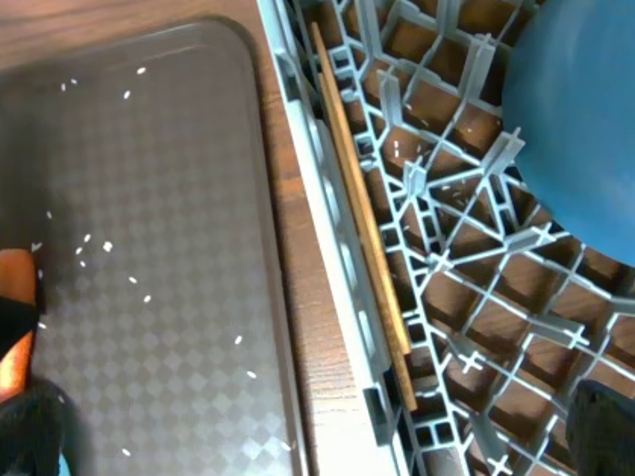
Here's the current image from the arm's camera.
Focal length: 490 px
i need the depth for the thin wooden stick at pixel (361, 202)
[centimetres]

33.1

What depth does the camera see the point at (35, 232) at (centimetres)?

40.6

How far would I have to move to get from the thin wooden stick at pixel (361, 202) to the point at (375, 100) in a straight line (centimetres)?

8.1

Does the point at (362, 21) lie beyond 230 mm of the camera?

yes

